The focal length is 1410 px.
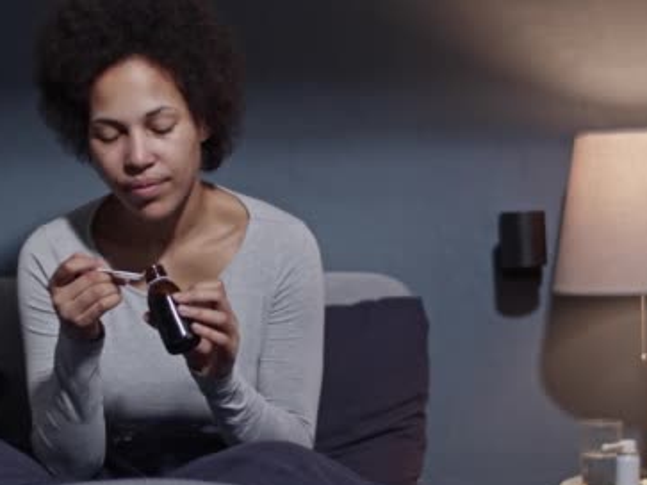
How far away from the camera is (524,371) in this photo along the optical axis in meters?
2.90

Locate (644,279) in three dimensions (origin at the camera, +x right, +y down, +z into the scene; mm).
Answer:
(574, 66, 2552)

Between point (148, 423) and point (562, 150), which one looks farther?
point (562, 150)

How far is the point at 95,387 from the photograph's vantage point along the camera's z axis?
6.81ft

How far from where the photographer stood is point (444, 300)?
2914 mm

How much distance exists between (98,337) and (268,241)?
1.39ft

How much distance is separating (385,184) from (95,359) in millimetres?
1036

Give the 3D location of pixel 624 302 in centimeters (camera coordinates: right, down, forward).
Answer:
(61, 12, 288)

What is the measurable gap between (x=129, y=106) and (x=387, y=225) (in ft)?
2.91

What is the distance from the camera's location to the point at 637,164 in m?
2.58

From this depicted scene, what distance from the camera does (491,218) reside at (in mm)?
2897

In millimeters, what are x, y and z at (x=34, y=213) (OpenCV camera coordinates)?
(-613, -63, 2983)

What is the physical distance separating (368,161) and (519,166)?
0.31 metres

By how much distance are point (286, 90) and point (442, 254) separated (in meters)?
0.47

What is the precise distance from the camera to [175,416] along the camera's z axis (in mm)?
2284

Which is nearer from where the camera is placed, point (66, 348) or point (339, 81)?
point (66, 348)

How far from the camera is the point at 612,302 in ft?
9.46

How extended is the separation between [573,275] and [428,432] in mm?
501

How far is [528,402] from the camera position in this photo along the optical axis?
2903 mm

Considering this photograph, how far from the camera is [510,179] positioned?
2887mm
